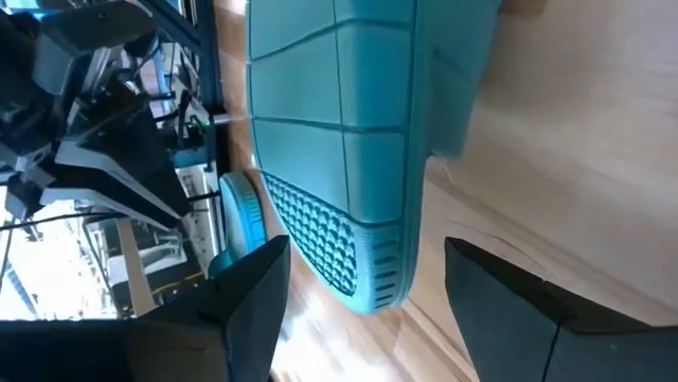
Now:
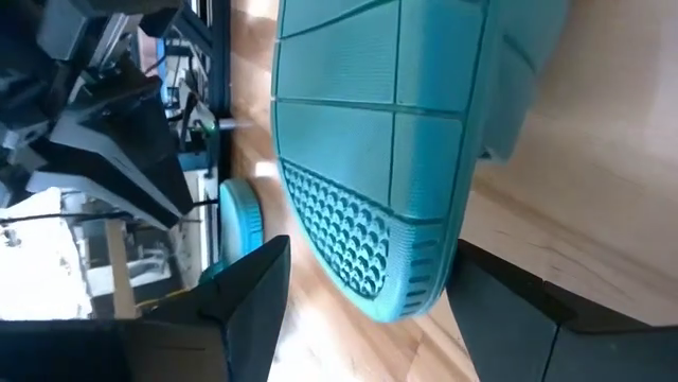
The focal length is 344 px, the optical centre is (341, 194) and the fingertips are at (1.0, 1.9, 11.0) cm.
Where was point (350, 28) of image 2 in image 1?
[301, 54]
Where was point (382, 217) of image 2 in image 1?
[346, 223]
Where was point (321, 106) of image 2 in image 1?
[287, 124]
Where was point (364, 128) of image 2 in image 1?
[322, 144]
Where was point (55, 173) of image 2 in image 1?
[64, 188]
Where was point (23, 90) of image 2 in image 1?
[25, 120]
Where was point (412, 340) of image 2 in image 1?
[395, 316]
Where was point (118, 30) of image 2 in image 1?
[103, 60]
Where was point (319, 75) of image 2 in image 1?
[284, 96]
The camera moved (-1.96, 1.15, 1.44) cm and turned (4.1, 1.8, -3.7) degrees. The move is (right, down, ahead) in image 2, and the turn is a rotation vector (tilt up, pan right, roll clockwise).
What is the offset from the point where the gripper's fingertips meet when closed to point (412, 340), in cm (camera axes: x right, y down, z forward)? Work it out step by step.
Match in image 1: (395, 316)
Lens distortion: small
With the camera's turn undone = (395, 316) rotated by (-4.1, -1.8, 3.7) degrees = (376, 347)
Shift in x = 376 - 412 = -36 px
Pixels from centre = 376 - 341 = 35 px
Depth = (focal length * move right - pixels from centre * move ahead) / shift = (344 * (-1.96) - 35 * 1.44) / (-36) = (-674.24 - 50.4) / (-36) = -724.64 / (-36) = 20.1 cm
Right of the camera = (x - centre x) * depth / focal length = (412 - 341) * 20.1 / 344 = 4.1 cm
Down from the camera = (y - centre y) * depth / focal length = (340 - 194) * 20.1 / 344 = 8.5 cm
Offset = (right, down, depth) - fingertips = (4.1, 8.5, 20.1) - (1.0, 1.9, 11.0) = (3.1, 6.6, 9.1) cm
Between the fingers? no
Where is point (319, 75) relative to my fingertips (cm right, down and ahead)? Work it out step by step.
Match in image 1: (284, 96)
Lens distortion: small
With the camera's turn undone = (284, 96) rotated by (-4.1, -1.8, 3.7) degrees = (280, 118)
Shift in y = 118 - 75 = 43 px
Pixels from centre = 118 - 194 = -76 px
Depth = (focal length * move down - pixels from centre * move ahead) / shift = (344 * 1.15 - (-76) * 1.44) / 43 = (395.6 - (-109.44)) / 43 = 505.04 / 43 = 11.7 cm
Right of the camera = (x - centre x) * depth / focal length = (319 - 341) * 11.7 / 344 = -0.7 cm
Down from the camera = (y - centre y) * depth / focal length = (75 - 194) * 11.7 / 344 = -4.0 cm
Offset = (right, down, depth) - fingertips = (-0.7, -4.0, 11.7) - (1.0, 1.9, 11.0) = (-1.7, -5.9, 0.7) cm
Between the fingers? no
